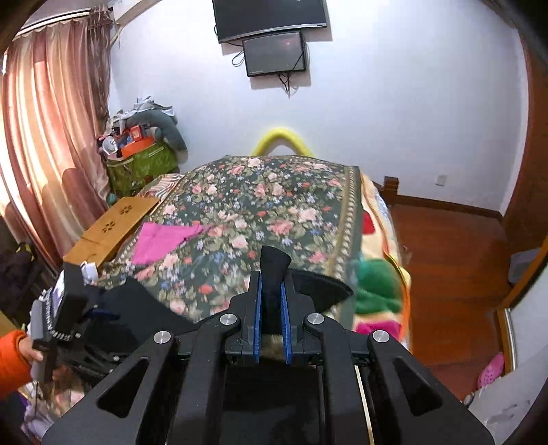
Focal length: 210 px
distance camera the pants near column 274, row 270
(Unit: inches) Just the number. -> 4.9
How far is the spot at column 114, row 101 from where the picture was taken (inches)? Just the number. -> 58.2
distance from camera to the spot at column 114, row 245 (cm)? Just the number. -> 66.8
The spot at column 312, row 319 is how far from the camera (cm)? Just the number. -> 7.8
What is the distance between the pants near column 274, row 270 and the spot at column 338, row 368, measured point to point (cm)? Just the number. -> 7.7
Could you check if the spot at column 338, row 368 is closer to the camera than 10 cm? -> yes
